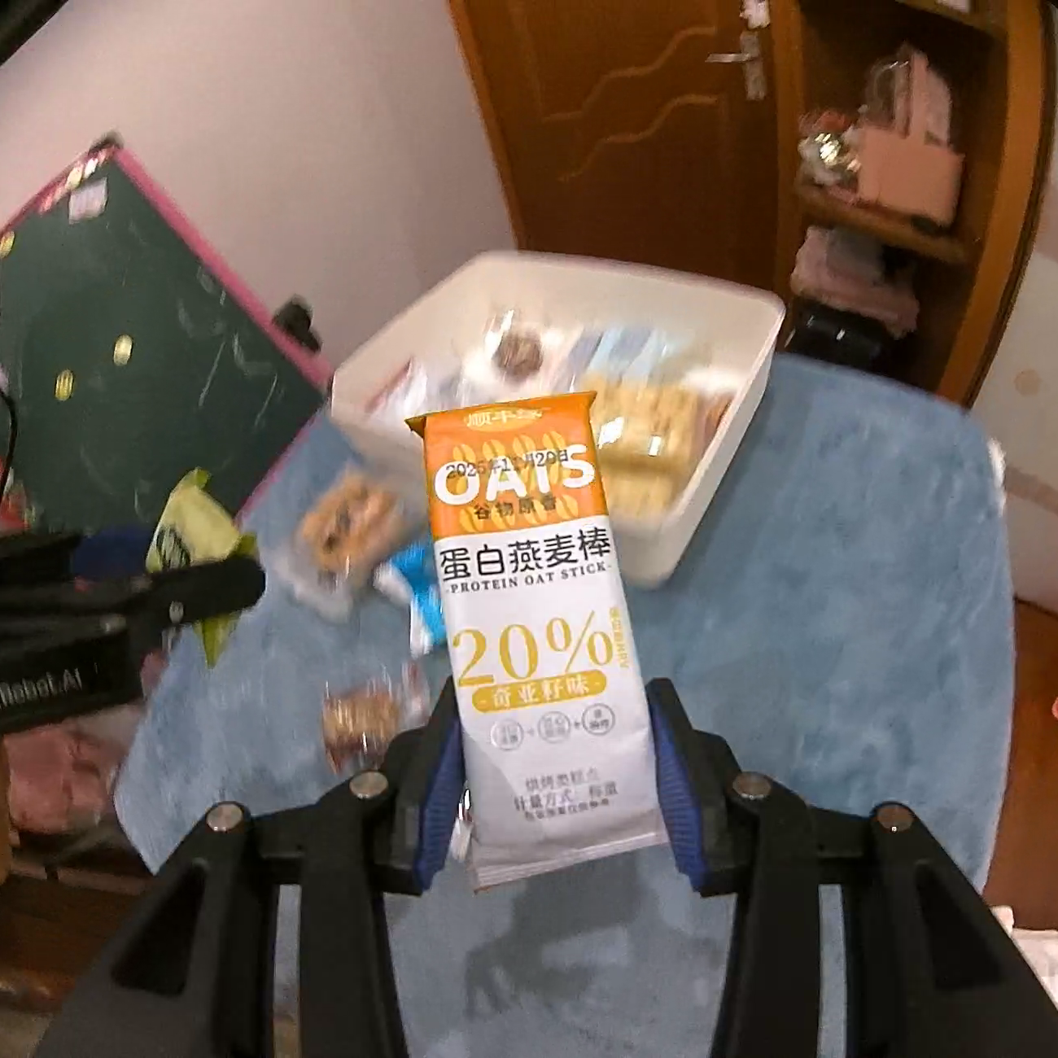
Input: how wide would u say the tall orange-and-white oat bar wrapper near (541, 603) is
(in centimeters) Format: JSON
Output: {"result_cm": 4.0}
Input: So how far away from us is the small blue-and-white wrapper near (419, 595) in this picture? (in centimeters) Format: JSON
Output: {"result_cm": 31.9}
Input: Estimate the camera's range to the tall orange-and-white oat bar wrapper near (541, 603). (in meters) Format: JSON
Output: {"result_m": 0.108}
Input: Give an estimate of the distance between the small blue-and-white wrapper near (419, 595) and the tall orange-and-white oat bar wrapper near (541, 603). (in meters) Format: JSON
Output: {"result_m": 0.228}
